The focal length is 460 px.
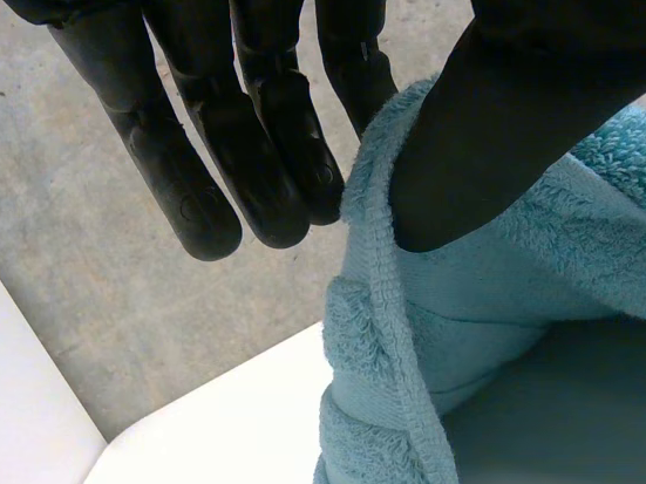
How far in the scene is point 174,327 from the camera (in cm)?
65.6

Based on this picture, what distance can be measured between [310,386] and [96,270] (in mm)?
348

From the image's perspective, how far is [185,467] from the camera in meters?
0.443

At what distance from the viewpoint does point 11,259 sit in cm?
62.0

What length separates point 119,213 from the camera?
63.4cm

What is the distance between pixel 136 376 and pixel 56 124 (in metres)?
0.360

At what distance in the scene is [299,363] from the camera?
1.862 ft

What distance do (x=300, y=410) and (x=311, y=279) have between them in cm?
24.9

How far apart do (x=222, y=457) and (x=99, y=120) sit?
46.1 centimetres

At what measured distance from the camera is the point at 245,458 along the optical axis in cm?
40.7

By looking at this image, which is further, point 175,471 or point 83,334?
point 83,334

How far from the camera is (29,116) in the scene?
1.999 feet

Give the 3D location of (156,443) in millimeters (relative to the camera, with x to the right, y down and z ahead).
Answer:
(-196, 238, 537)

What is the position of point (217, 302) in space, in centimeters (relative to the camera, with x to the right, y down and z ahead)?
(-15.1, 8.8, 66.1)

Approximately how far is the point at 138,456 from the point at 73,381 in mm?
186

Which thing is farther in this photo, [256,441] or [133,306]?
[133,306]

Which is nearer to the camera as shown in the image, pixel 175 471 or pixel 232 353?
pixel 175 471

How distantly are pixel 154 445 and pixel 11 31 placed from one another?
550 millimetres

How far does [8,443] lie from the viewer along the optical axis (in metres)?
0.475

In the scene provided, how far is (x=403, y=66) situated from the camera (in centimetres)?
66.8

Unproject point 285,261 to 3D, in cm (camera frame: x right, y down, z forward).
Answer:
(-5.4, 2.9, 66.9)
